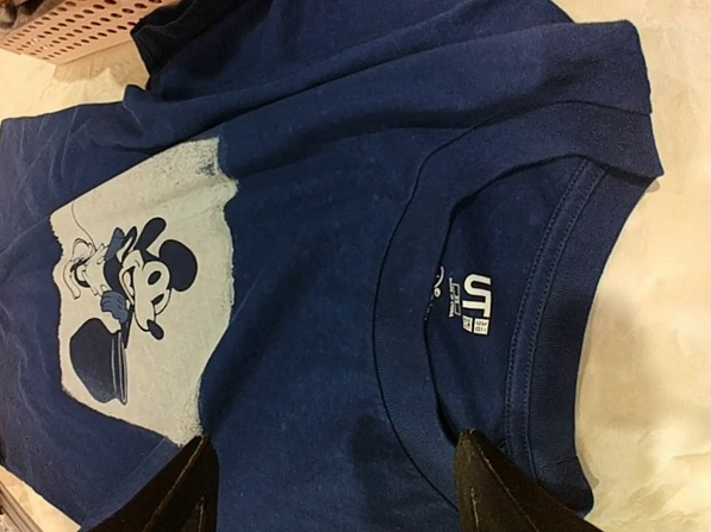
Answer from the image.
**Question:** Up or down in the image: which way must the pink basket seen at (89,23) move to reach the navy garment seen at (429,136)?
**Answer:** down

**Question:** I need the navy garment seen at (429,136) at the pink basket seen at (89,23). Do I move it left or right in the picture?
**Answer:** left

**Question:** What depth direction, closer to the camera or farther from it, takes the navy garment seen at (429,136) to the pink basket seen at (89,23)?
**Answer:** farther

